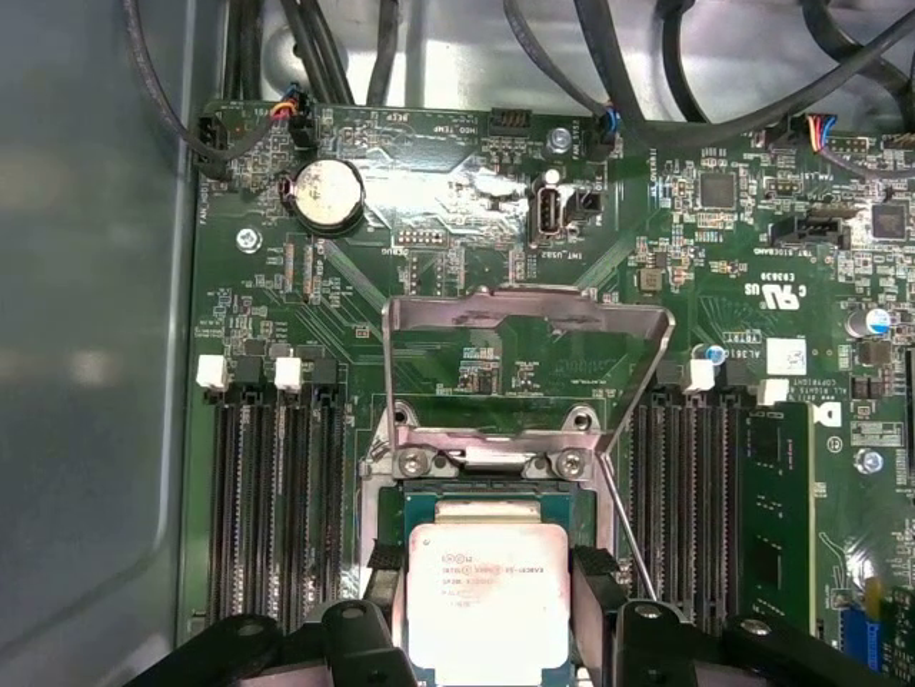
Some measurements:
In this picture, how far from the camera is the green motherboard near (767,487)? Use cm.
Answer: 15.9 centimetres
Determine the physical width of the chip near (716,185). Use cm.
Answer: 1.2 centimetres
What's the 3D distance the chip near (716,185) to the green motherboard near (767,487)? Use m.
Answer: 0.095 metres
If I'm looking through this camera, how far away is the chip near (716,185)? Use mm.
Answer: 181 millimetres
